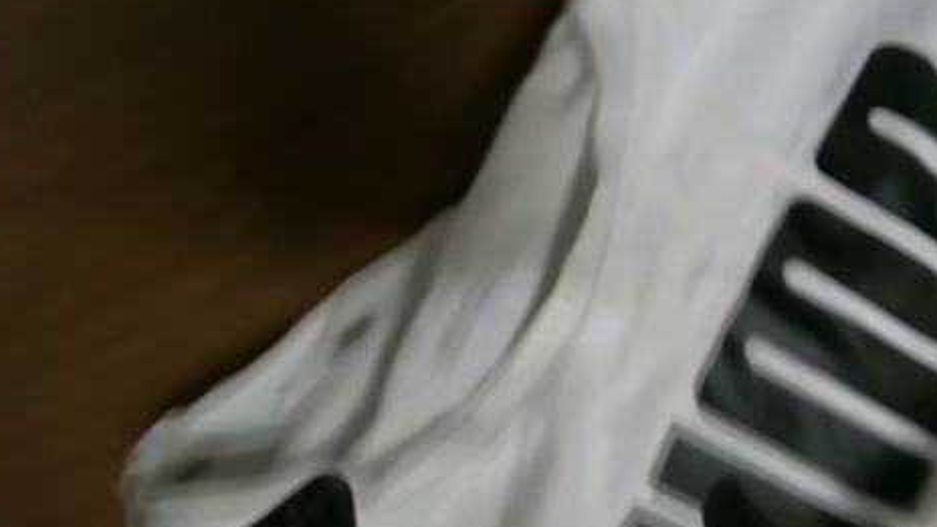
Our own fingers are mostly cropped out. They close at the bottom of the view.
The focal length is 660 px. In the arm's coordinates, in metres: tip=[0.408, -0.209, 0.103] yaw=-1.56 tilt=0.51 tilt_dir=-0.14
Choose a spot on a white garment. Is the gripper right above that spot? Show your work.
White garment: at (479, 382)
Where the gripper would land: (499, 400)
Error right in the image: about -0.006 m
Error up in the image: about 0.006 m
Image right, in the arm's axes = (cos(yaw), sin(yaw)) = (cos(-1.56), sin(-1.56)) = (0.011, -1.000)
Image up, in the arm's axes = (-sin(yaw), cos(yaw)) = (1.000, 0.011)
Move = error right * image right + error up * image up = -0.006 * (0.011, -1.000) + 0.006 * (1.000, 0.011) = (0.006, 0.006) m
Goal = tip + move = (0.408, -0.209) + (0.006, 0.006) = (0.414, -0.203) m
Length of the move = sqrt(0.006^2 + 0.006^2) = 0.008 m
Lined up (within 0.02 m)? 0.008 < 0.02, so yes
